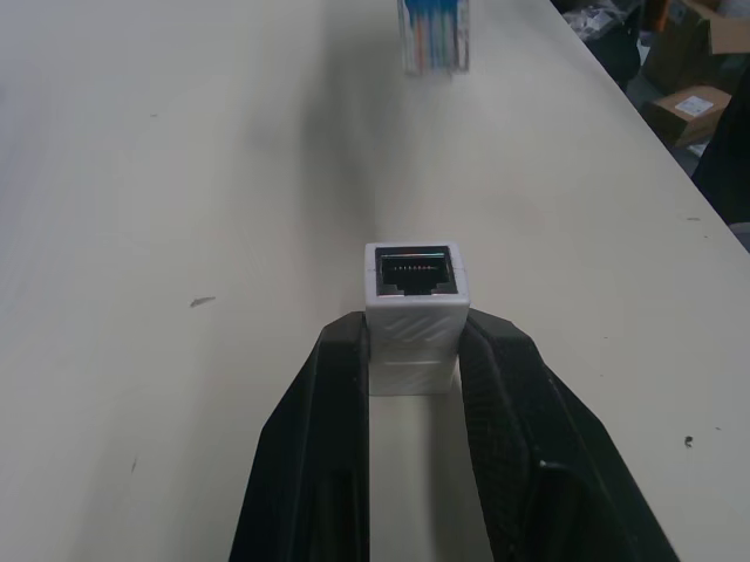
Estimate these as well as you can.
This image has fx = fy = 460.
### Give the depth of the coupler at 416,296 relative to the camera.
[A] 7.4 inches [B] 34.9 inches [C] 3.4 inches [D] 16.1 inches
C

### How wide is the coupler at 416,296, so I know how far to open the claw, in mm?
19 millimetres.

